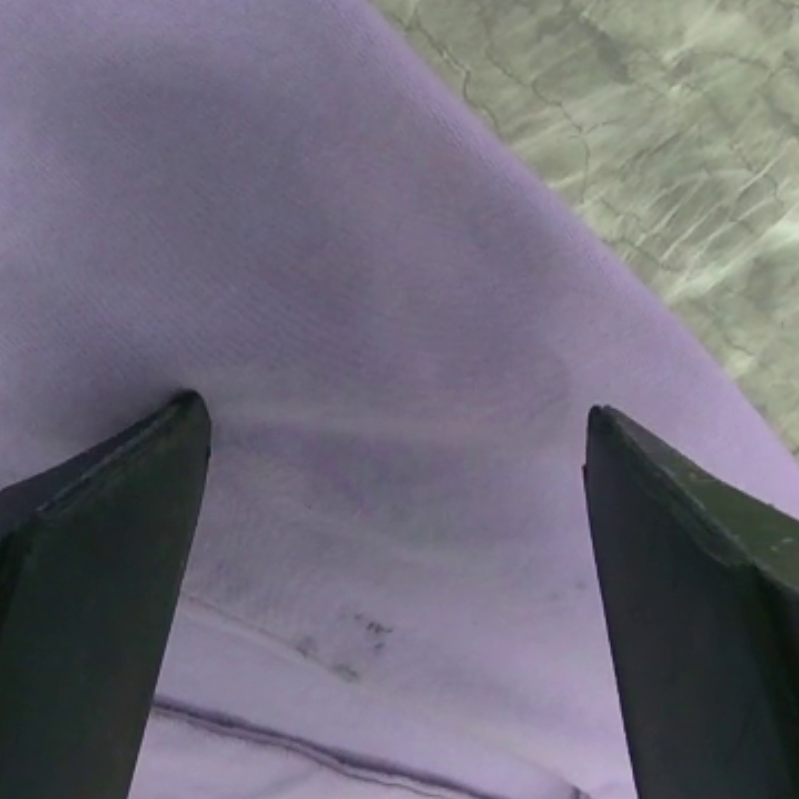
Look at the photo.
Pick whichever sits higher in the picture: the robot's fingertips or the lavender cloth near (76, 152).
The lavender cloth near (76, 152).

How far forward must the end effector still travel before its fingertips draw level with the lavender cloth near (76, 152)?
0.017 m.

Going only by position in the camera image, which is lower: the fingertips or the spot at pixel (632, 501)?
The spot at pixel (632, 501).

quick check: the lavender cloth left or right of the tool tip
Left.

